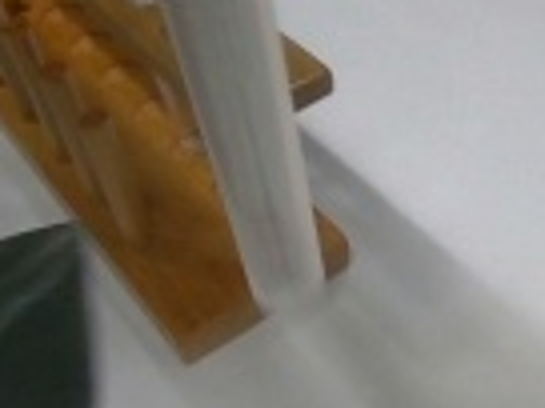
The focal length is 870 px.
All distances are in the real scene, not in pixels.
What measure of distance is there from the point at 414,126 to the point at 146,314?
0.13m

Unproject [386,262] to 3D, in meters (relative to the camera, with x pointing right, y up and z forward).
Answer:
(0.041, -0.021, 0.307)

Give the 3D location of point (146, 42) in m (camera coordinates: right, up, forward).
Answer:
(-0.037, 0.049, 0.271)

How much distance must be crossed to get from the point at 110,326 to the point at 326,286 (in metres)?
0.07

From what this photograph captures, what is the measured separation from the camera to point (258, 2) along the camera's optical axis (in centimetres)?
12.1

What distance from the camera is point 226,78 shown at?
0.420 feet

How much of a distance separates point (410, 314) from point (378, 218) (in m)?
0.05

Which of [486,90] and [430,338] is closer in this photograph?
[430,338]

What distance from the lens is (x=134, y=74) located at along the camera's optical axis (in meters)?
0.38

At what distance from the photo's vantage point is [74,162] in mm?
309

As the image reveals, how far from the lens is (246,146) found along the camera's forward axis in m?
0.14

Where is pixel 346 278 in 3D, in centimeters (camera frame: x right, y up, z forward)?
(2.7, -2.6, 30.5)

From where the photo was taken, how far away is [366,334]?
0.29 m

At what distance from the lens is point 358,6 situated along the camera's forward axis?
16.66 inches

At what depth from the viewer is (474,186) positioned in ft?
1.08

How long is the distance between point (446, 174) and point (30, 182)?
0.541 ft

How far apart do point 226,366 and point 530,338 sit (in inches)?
3.91

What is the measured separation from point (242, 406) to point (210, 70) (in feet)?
0.55

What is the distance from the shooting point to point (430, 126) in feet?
1.17
